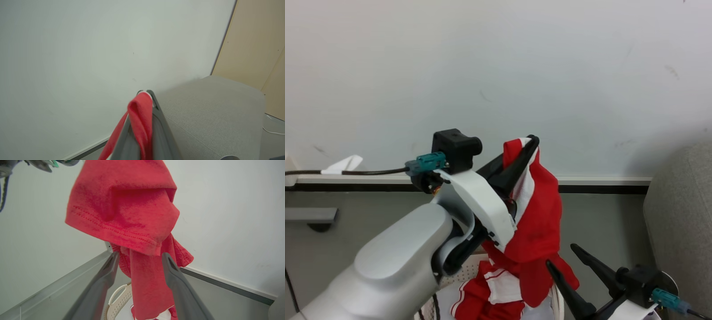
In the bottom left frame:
depth at the hanging garment at column 124, row 208: 0.107 m.
the spot at column 102, row 167 depth from viewpoint: 0.087 m.
the spot at column 211, row 269 minus the spot at column 242, row 238 depth: 0.163 m.
distance camera to the spot at column 252, row 211: 0.383 m.
range to the spot at column 199, row 178: 0.442 m.
the spot at column 201, row 238 depth estimate: 0.559 m.
the spot at column 204, row 208 camera depth: 0.485 m.
direct distance the spot at column 252, row 211–the hanging garment at column 124, row 208: 0.521 m.
